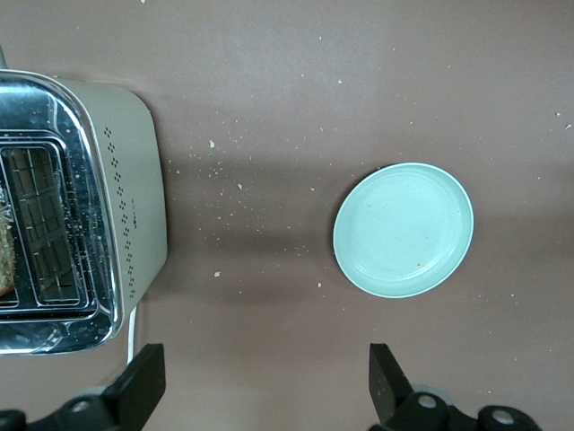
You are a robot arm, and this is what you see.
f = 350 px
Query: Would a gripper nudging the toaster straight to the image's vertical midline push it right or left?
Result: Right.
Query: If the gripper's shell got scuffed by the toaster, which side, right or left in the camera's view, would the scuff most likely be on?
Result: Left.
